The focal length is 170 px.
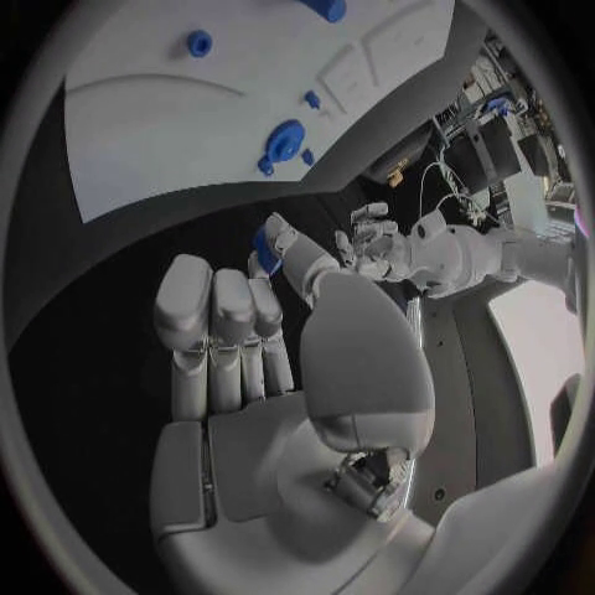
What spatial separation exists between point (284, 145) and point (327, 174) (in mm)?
300

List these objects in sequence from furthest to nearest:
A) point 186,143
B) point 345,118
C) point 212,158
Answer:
point 345,118
point 212,158
point 186,143

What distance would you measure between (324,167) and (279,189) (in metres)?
0.14

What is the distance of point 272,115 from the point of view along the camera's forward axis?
14.9 cm

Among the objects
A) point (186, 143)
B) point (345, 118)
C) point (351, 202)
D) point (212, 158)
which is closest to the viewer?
point (186, 143)

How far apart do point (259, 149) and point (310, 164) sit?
4.14 inches

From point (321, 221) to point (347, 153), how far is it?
0.88 meters

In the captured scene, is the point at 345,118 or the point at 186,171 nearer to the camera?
the point at 186,171

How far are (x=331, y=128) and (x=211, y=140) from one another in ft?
0.68

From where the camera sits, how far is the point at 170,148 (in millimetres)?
105

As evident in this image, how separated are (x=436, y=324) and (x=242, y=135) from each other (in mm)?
2739

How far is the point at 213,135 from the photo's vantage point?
5.04 inches

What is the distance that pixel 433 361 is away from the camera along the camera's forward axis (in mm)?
1601

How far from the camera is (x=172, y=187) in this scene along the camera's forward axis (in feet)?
0.48

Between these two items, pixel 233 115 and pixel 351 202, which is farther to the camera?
pixel 351 202

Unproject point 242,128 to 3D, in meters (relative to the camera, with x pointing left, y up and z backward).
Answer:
(0.055, 0.148, -0.143)

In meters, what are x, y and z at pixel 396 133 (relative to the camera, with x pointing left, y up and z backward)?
(-0.332, 0.423, -0.375)

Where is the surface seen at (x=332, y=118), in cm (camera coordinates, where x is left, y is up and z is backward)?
(-6.4, 22.7, -20.2)

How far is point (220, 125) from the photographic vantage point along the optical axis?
0.12 metres

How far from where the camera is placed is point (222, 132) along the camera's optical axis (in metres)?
0.13

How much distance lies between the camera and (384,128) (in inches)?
12.55

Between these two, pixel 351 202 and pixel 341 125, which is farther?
pixel 351 202

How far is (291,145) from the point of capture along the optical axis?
19.1 cm
